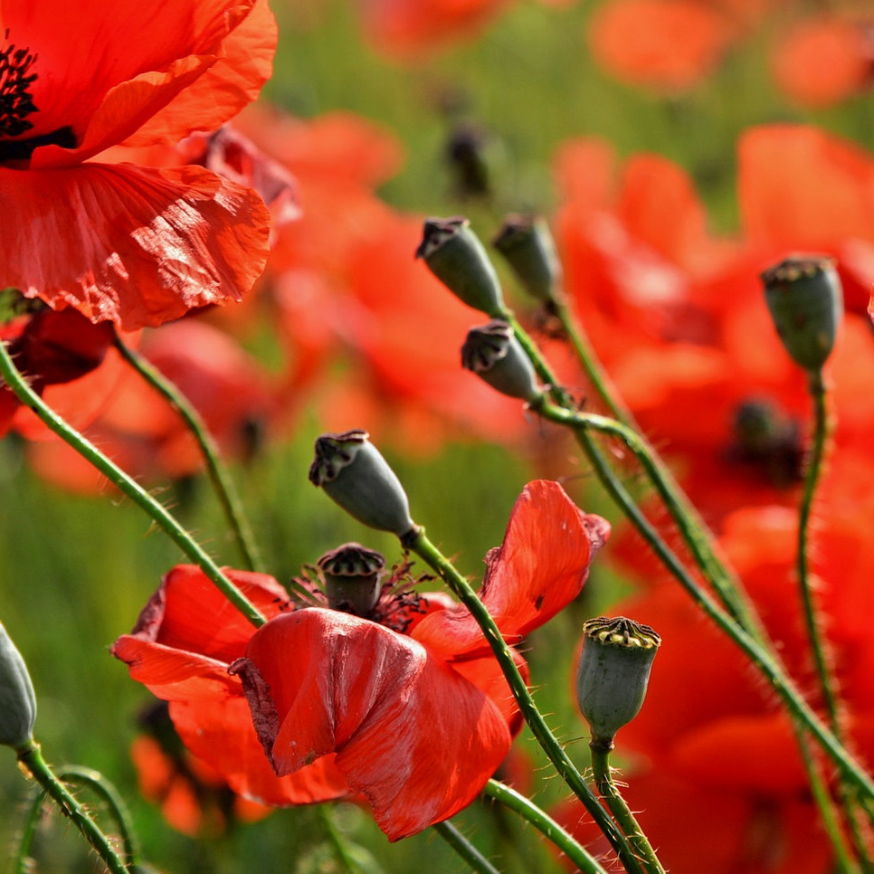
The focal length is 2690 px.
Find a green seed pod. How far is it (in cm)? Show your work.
Position in the image: (613, 674)
Endpoints: (596, 743), (626, 619)
Span in the image = √((626 - 596)² + (743 - 619)²) = 128 px
True span ≈ 1.6 cm
Distance = focal length · true span / span in the image = 2690 · 1.6 / 128 = 33.6 cm
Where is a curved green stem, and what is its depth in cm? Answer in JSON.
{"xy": [98, 455], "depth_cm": 33.0}
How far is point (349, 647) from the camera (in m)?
0.323
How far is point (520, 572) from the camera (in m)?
0.334
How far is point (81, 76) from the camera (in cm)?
37.8
